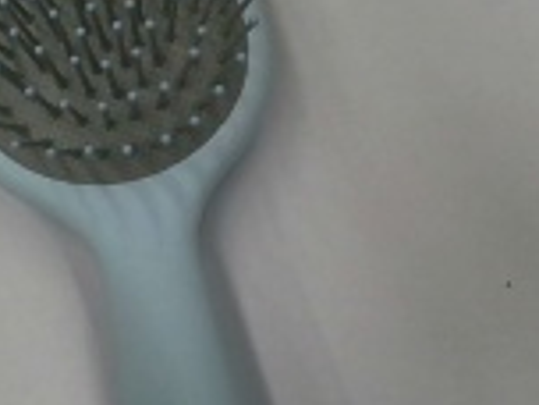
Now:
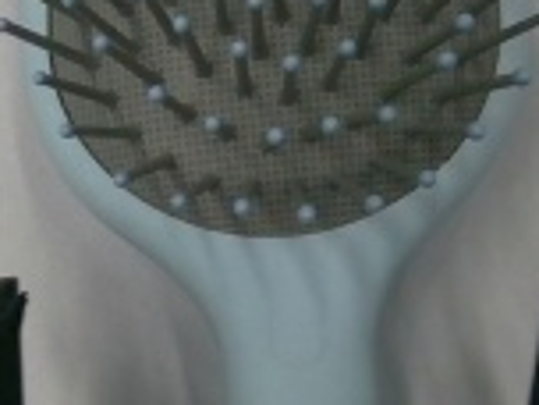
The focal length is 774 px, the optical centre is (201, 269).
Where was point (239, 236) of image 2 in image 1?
[98, 185]
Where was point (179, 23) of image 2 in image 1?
[38, 50]
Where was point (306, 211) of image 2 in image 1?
[139, 158]
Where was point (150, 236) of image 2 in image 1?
[39, 187]
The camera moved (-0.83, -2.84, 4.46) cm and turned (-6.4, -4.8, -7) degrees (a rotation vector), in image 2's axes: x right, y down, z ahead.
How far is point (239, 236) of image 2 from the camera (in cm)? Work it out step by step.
Match in image 1: (98, 185)
Lens distortion: small
Without the rotation = (98, 185) rotated by (6.4, 4.8, 7) degrees = (178, 89)
Disparity in y = 89 − 236 = -147 px
Pixels from centre = 89 − 269 = -180 px
Depth = (focal length × move down − pixels from centre × move ahead) ÷ disparity = (774 × (-2.84) − (-180) × 4.46) ÷ (-147) = (-2198.16 − (-802.8)) ÷ (-147) = -1395.36 ÷ (-147) = 9.5 cm
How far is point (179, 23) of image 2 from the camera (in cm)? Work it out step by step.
Match in image 1: (38, 50)
Lens distortion: small
Without the rotation = (38, 50) rotated by (6.4, 4.8, 7) degrees = (133, -58)
Disparity in y = -58 − 23 = -81 px
Pixels from centre = -58 − 269 = -327 px
Depth = (focal length × move down − pixels from centre × move ahead) ÷ disparity = (774 × (-2.84) − (-327) × 4.46) ÷ (-81) = (-2198.16 − (-1458.42)) ÷ (-81) = -739.74 ÷ (-81) = 9.1 cm
